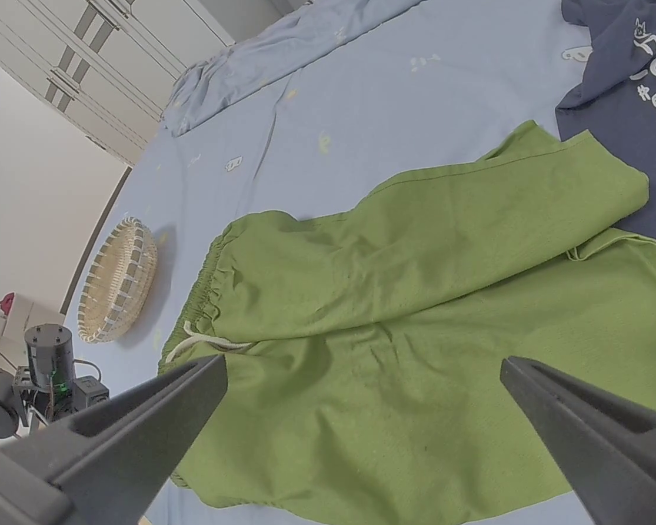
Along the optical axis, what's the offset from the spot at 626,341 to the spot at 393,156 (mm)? ~199 millimeters
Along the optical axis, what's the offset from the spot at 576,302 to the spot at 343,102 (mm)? ~277 millimeters
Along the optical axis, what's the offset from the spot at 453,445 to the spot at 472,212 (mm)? ~42 millimeters
